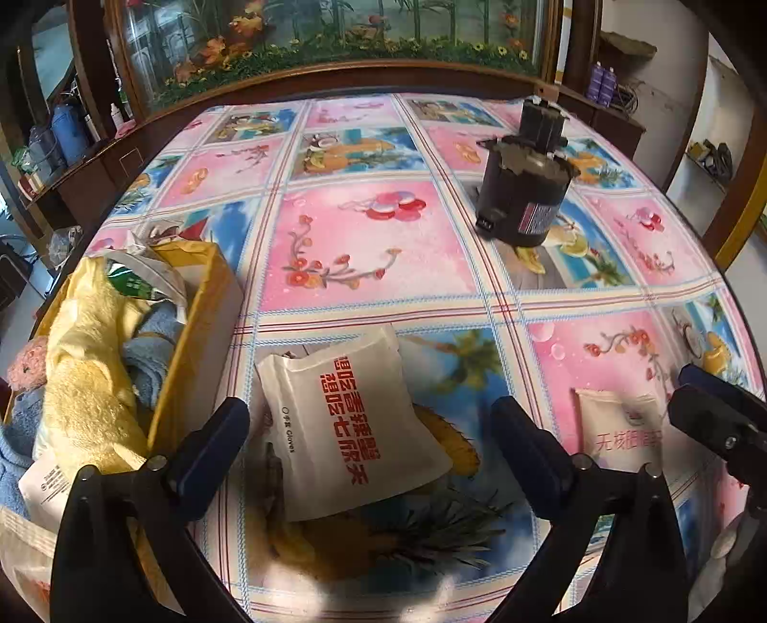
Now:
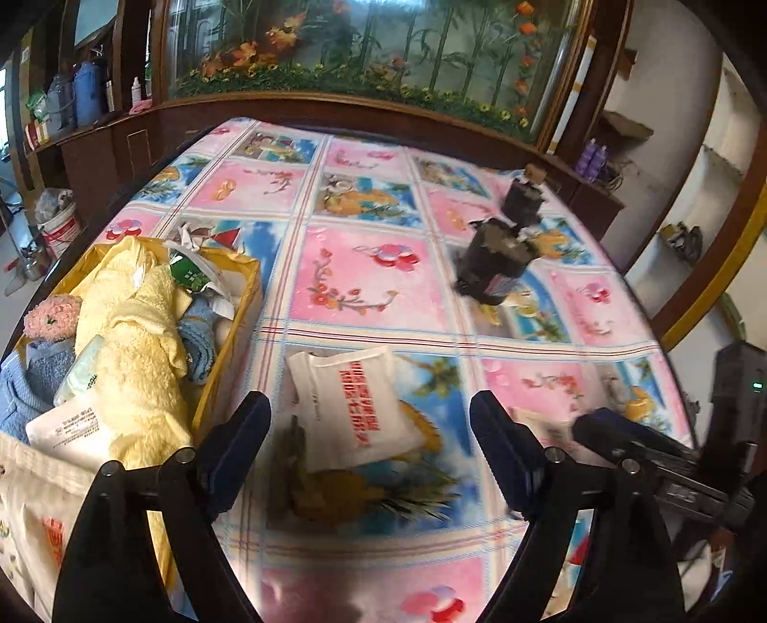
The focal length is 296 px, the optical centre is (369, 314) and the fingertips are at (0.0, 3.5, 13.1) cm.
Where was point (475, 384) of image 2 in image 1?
[521, 364]
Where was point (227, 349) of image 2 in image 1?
[177, 366]
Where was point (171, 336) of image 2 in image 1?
[105, 365]
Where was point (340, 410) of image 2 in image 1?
[322, 435]
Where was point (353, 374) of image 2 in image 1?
[339, 377]
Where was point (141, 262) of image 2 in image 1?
[98, 282]
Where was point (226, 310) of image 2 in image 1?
[183, 315]
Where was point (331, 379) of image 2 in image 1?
[309, 389]
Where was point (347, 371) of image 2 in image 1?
[330, 375]
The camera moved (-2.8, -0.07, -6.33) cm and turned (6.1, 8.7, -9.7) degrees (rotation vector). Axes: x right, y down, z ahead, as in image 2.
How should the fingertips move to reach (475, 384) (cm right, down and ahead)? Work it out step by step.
In image 1: (521, 364)
Lens distortion: large, but it has little effect on this depth
With the camera's turn undone = (521, 364) rotated by (-6.1, -8.7, 9.7) degrees = (459, 414)
Disparity in y = 414 - 384 = 30 px
Pixels from centre = 414 - 314 = 100 px
Depth = (focal length * move down - pixels from centre * move ahead) / disparity = (296 * (-0.07) - 100 * (-6.33)) / 30 = (-20.72 - (-633)) / 30 = 612.28 / 30 = 20.4 cm
Right of the camera ≈ 7.9 cm
Down from the camera ≈ 5.2 cm
Offset = (right, down, depth) - fingertips = (7.9, 5.2, 20.4) - (0.0, 3.5, 13.1) = (7.9, 1.7, 7.3) cm
Between the fingers? no
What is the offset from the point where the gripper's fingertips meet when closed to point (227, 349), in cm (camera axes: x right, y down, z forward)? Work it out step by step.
In image 1: (177, 366)
Lens distortion: too large to triangulate
Estimated depth ≈ 14.6 cm
Right of the camera ≈ -7.6 cm
Down from the camera ≈ 1.9 cm
Offset = (right, down, depth) - fingertips = (-7.6, 1.9, 14.6) - (0.0, 3.5, 13.1) = (-7.6, -1.6, 1.5) cm
Between the fingers? no
